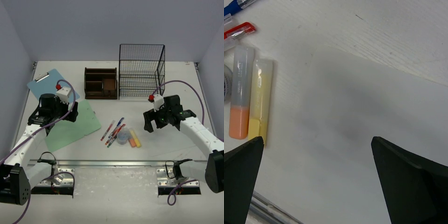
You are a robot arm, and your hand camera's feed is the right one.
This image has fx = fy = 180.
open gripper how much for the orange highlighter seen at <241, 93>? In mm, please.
The orange highlighter seen at <241, 93>: about 23 mm.
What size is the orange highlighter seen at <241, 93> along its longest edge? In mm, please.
Maybe 118 mm.
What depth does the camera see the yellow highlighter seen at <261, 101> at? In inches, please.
Around 9 in.
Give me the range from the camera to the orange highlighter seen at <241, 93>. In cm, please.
Estimated at 23 cm.
